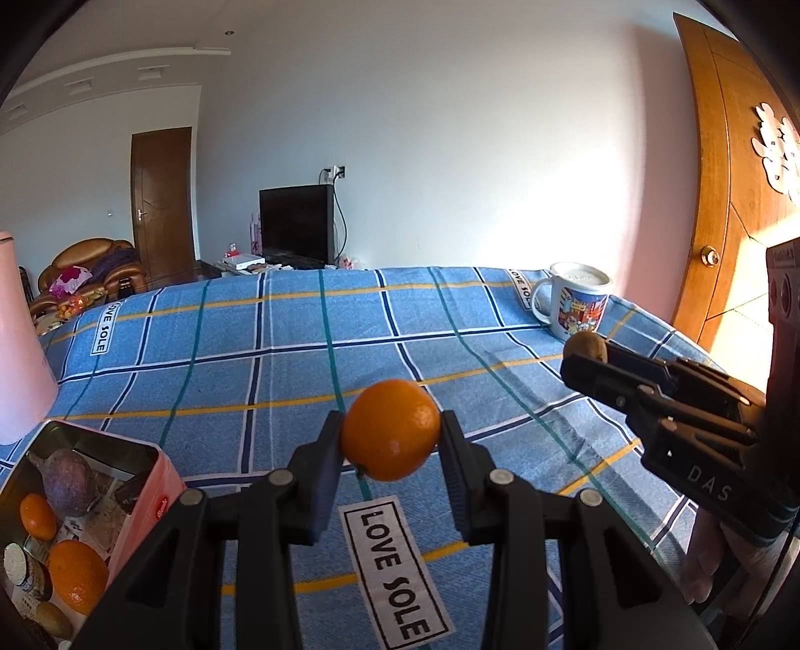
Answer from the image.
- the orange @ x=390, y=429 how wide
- 3.3 centimeters
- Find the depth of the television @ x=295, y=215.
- It's about 162.5 centimeters away.
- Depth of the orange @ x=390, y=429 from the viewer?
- Looks like 9.9 centimeters.
